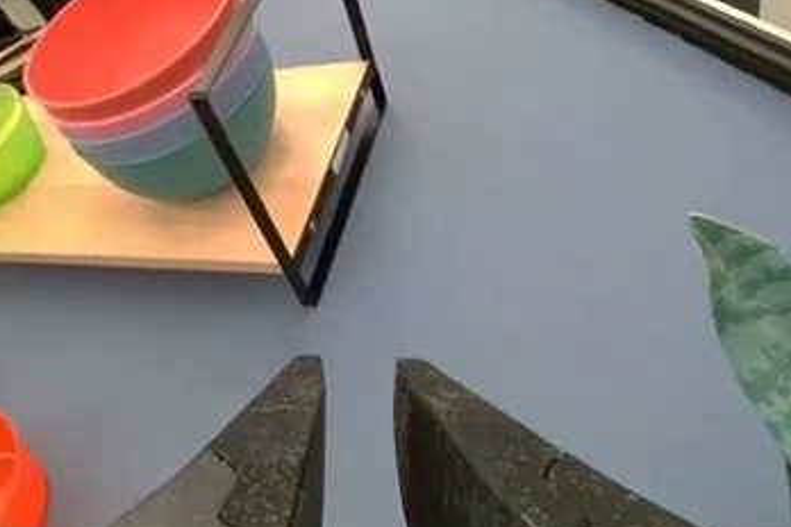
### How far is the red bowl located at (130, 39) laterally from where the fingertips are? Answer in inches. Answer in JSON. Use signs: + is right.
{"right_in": -4.8}

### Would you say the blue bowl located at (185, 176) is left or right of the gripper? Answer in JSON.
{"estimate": "left"}

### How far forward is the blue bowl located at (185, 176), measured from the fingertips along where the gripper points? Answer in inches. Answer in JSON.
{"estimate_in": 14.0}

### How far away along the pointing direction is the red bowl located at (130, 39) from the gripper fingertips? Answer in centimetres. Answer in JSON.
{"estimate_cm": 41.7}

